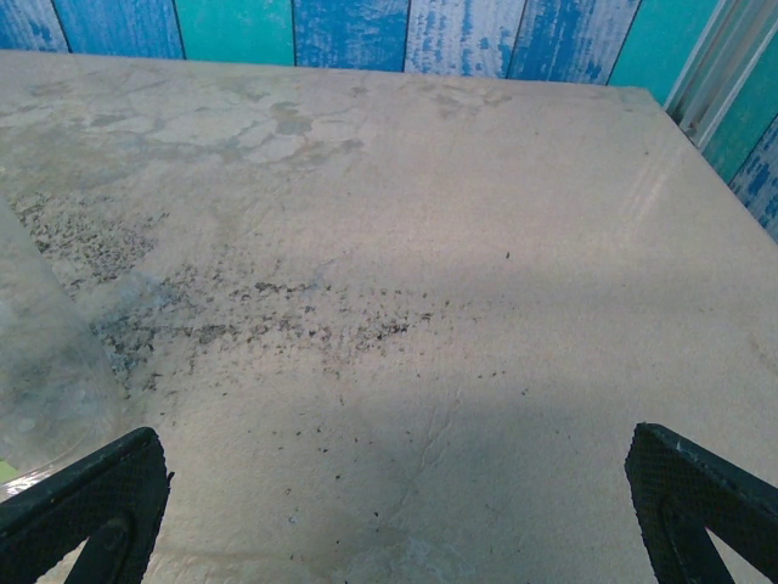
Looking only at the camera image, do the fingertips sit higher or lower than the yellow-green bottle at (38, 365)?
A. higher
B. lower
B
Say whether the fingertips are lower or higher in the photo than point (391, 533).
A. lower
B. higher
B
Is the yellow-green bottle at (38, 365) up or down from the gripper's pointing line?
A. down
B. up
A
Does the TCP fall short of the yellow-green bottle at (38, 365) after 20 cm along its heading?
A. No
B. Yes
A
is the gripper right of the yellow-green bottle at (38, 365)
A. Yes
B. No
A
